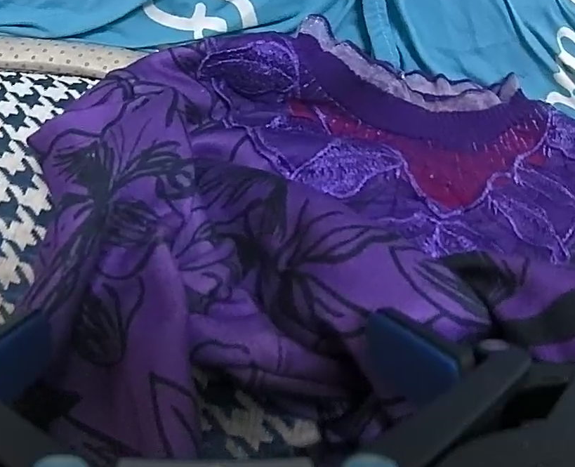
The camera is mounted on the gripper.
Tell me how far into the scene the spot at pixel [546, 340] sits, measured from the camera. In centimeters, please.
The depth is 14.9 cm.

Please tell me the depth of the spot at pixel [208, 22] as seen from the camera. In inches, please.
The depth is 12.8 in.

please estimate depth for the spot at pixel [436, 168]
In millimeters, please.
Roughly 280 mm.

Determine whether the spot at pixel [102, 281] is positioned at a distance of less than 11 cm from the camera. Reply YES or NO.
NO

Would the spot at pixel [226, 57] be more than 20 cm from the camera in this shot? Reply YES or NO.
YES

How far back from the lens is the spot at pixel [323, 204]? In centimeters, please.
19.5 cm, roughly.

